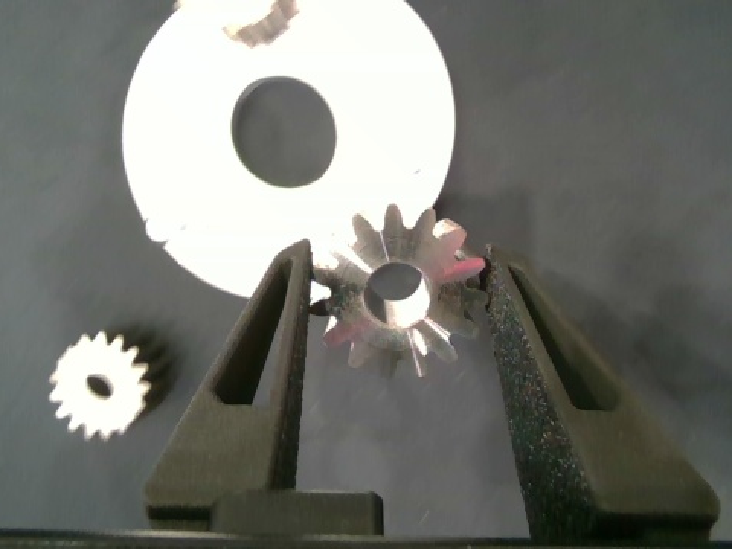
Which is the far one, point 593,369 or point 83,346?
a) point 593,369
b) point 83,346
b)
